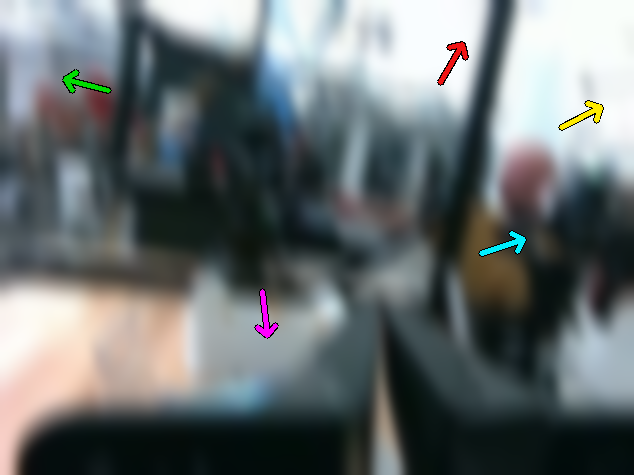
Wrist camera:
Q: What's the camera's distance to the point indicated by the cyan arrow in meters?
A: around 0.85m
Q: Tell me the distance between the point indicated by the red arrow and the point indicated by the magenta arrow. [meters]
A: around 4.04m
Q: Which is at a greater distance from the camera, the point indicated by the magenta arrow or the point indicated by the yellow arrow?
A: the point indicated by the yellow arrow
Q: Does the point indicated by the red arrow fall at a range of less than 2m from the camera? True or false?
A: false
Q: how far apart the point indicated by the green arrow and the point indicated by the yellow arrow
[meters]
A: around 4.37m
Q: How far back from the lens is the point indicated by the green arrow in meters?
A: around 3.51m
